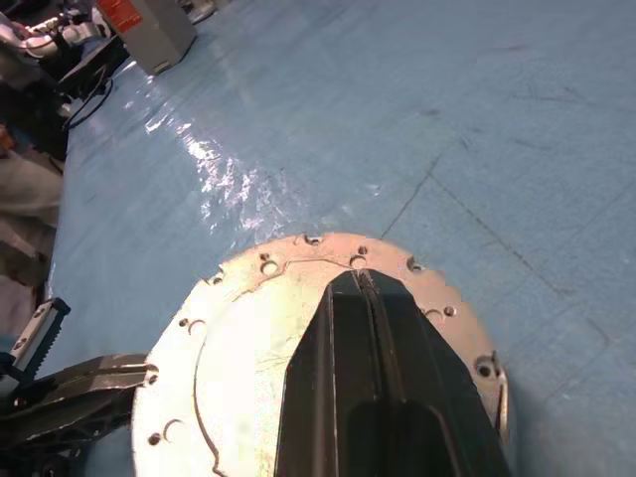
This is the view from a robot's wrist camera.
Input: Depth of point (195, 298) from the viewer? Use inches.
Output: About 4.6 inches.
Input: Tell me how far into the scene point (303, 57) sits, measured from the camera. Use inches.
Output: About 14.8 inches.
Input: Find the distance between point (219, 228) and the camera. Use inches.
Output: About 10.3 inches.
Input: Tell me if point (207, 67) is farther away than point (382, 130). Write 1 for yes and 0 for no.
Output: 1
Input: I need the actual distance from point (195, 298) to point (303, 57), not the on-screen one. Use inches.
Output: About 12.8 inches.
